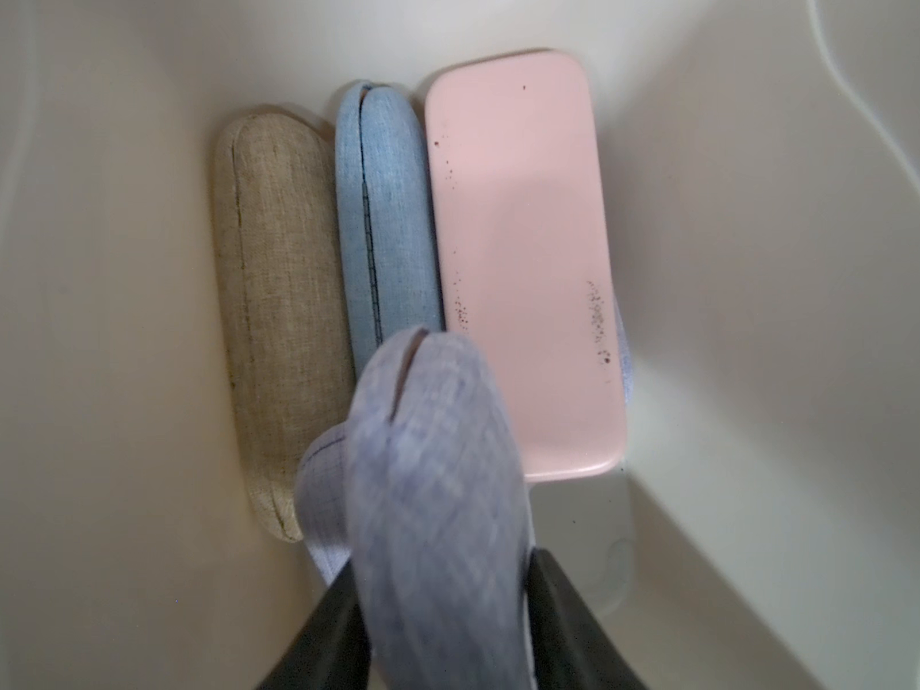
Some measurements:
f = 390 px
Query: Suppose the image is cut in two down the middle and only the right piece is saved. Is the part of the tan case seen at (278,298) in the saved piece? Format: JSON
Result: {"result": "no"}
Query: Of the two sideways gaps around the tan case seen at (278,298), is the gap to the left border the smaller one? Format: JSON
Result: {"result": "yes"}
